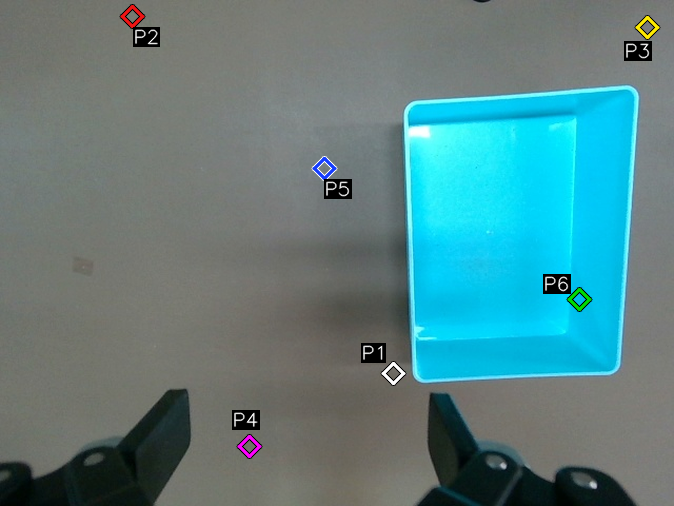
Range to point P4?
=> 62.2cm
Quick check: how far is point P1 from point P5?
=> 30.7cm
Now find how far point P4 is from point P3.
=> 77.8cm
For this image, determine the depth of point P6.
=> 53.4cm
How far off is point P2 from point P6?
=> 68.9cm
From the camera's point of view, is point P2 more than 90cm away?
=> no
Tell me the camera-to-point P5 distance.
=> 54.2cm
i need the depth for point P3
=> 49.4cm
